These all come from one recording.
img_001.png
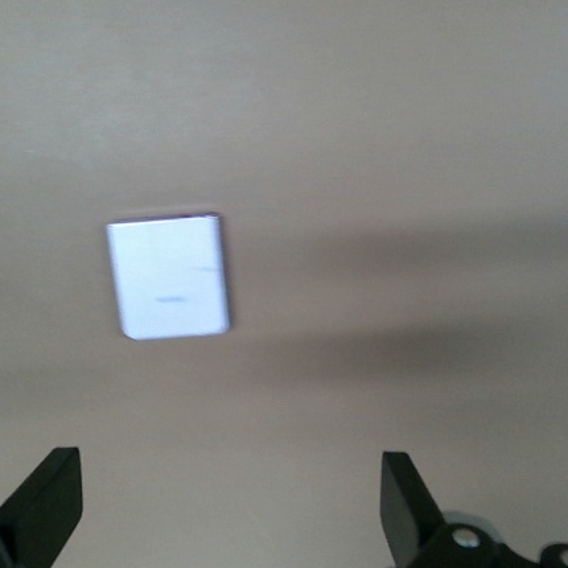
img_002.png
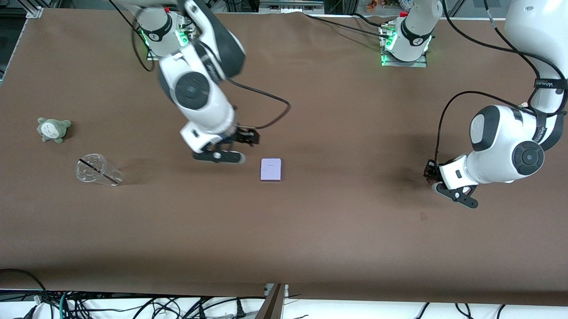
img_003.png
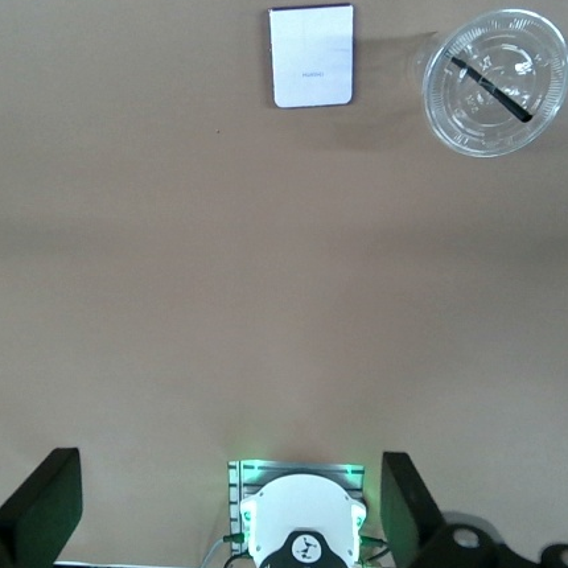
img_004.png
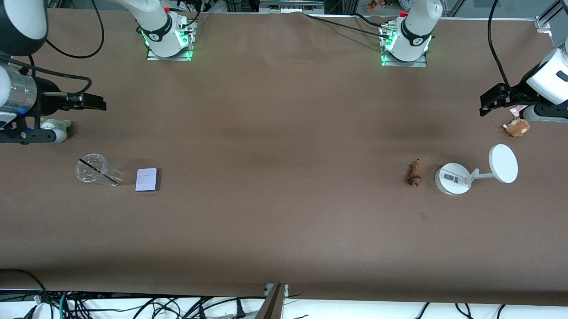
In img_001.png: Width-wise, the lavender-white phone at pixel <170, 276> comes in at 3.2 in.
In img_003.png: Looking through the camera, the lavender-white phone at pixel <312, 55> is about 18.5 in away.
